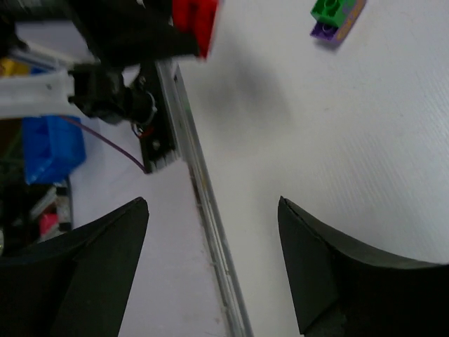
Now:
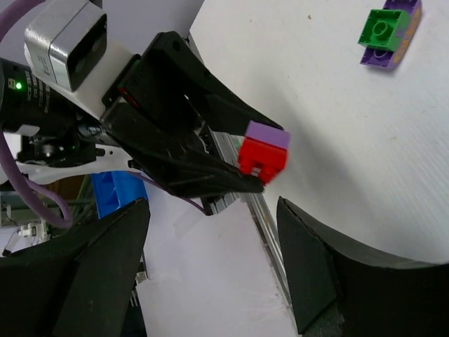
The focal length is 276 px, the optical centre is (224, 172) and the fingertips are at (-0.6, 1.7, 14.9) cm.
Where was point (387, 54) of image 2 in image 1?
[333, 29]
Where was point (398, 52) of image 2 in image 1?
[341, 29]
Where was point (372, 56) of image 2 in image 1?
[320, 31]
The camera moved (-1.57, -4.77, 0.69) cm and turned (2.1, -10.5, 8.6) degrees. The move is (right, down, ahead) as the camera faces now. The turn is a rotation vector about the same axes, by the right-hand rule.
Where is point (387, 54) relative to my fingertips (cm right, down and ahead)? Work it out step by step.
Same point in image 1: (333, 29)
Lens distortion: small
Corrected for the turn = (333, 29) rotated by (-2.1, 10.5, -8.6) degrees = (369, 10)
Parallax in y = 10 - 54 = -44 px
Pixels from centre = 10 - 172 = -162 px
Depth = (focal length * move down - pixels from centre * move ahead) / parallax = (276 * (-4.77) - (-162) * 0.69) / (-44) = (-1316.52 - (-111.78)) / (-44) = -1204.74 / (-44) = 27.4 cm
Right of the camera: about 16.4 cm
Down from the camera: about -12.0 cm
From the fingertips = (right, down, depth) - fingertips = (16.4, -12.0, 27.4) - (-0.6, 1.7, 14.9) = (17.0, -13.7, 12.5) cm
Between the fingers? no
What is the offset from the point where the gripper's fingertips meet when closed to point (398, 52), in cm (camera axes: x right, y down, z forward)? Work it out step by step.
Same point in image 1: (341, 29)
Lens distortion: small
Corrected for the turn = (341, 29) rotated by (-2.1, 10.5, -8.6) degrees = (378, 8)
Parallax in y = 8 - 52 = -44 px
Pixels from centre = 8 - 172 = -164 px
Depth = (focal length * move down - pixels from centre * move ahead) / parallax = (276 * (-4.77) - (-164) * 0.69) / (-44) = (-1316.52 - (-113.16)) / (-44) = -1203.36 / (-44) = 27.3 cm
Right of the camera: about 17.5 cm
Down from the camera: about -12.1 cm
From the fingertips = (right, down, depth) - fingertips = (17.5, -12.1, 27.3) - (-0.6, 1.7, 14.9) = (18.1, -13.8, 12.4) cm
Between the fingers? no
